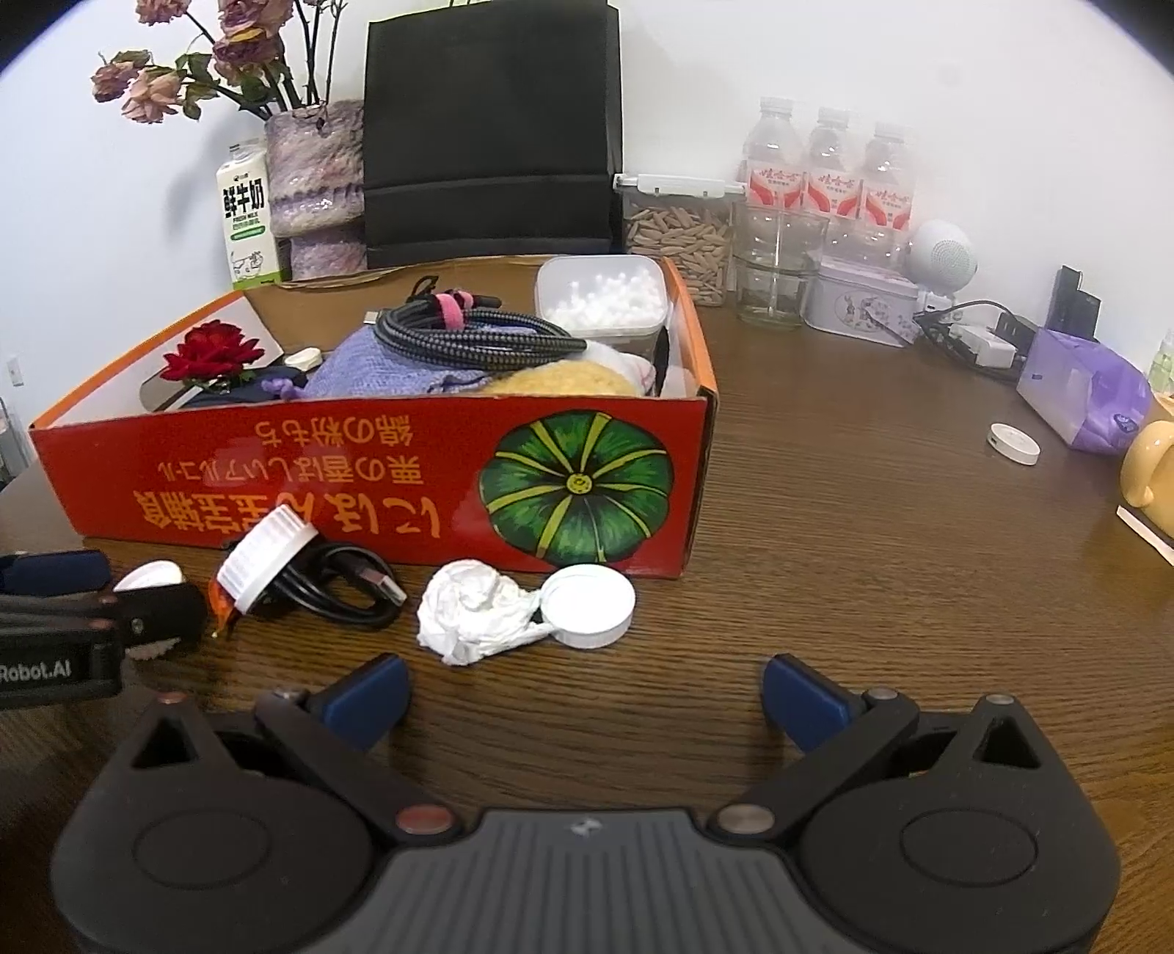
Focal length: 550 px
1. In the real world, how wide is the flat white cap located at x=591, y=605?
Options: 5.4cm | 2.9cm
2.9cm
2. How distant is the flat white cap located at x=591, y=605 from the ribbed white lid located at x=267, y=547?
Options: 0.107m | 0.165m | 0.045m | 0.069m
0.107m
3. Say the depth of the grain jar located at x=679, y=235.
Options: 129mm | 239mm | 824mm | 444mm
444mm
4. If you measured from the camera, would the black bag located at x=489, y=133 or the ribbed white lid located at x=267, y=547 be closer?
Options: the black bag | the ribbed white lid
the ribbed white lid
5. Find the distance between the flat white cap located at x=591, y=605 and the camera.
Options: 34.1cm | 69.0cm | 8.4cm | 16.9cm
16.9cm
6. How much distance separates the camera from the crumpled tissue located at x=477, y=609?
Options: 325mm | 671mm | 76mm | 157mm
157mm
